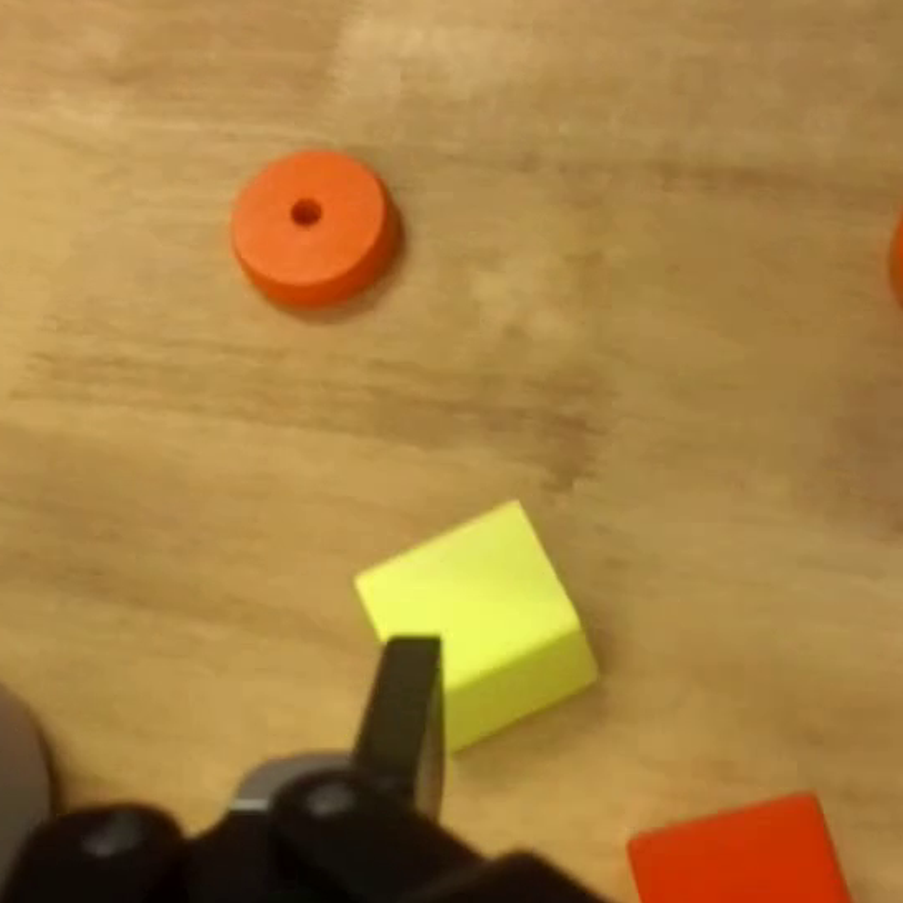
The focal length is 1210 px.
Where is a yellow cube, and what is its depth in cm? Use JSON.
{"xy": [470, 591], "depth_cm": 22.1}
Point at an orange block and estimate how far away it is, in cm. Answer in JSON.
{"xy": [741, 885], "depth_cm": 19.6}
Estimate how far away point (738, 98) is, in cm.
28.1
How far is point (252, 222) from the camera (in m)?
0.272
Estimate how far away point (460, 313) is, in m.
0.271
